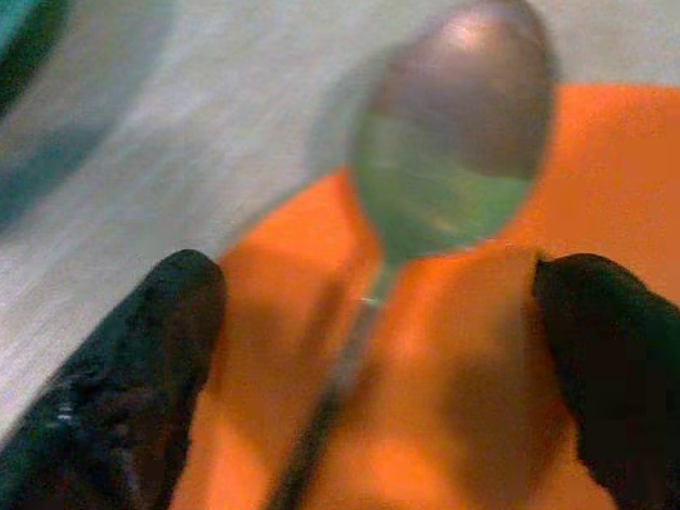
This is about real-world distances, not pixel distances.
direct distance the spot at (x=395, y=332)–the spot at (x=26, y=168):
4.1 inches
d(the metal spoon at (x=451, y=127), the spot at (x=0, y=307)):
4.3 inches
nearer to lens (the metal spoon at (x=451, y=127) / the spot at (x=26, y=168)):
the metal spoon at (x=451, y=127)
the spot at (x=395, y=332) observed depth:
4.1 inches
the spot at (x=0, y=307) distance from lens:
4.6 inches
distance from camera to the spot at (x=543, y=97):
4.4 inches
